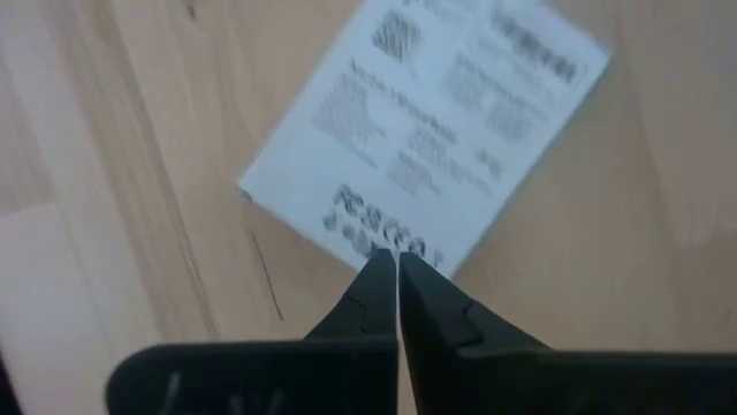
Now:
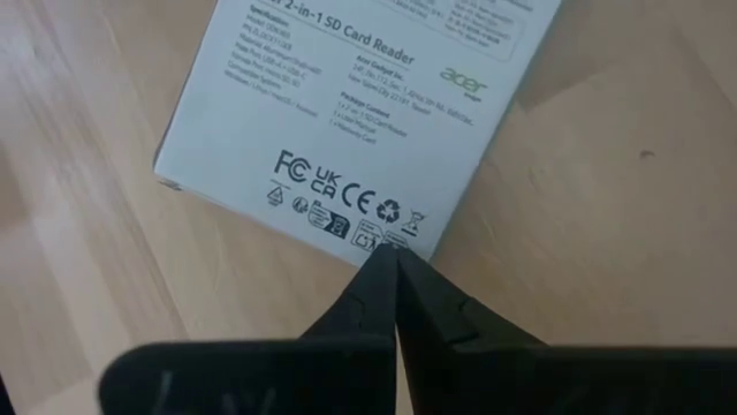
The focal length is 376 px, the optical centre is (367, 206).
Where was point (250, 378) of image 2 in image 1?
on the gripper
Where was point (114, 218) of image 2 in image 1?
[156, 82]
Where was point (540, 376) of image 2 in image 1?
on the gripper
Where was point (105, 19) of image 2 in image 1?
out of view
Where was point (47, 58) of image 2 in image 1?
out of view
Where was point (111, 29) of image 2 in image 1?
out of view
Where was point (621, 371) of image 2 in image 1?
on the gripper
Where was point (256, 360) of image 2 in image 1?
on the gripper
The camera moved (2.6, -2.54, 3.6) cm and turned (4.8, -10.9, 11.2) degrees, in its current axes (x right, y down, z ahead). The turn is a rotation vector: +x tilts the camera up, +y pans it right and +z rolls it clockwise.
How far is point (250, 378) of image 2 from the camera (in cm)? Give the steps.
Same point in image 1: it moves with the camera, so can't triangulate
Depth ≈ 3.6 cm
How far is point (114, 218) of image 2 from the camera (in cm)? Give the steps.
Same point in image 1: (156, 82)
Lens distortion: small
With the camera's turn undone = (156, 82) rotated by (-4.8, 10.9, -11.2) degrees = (230, 157)
Shift in x = 230 − 114 = 116 px
Pixels from centre = 230 − 367 = -137 px
Depth = (focal length × move right − pixels from centre × move ahead) / shift = (376 × 2.6 − (-137) × 3.6) / 116 = (977.6 − (-493.2)) / 116 = 1470.8 / 116 = 12.7 cm
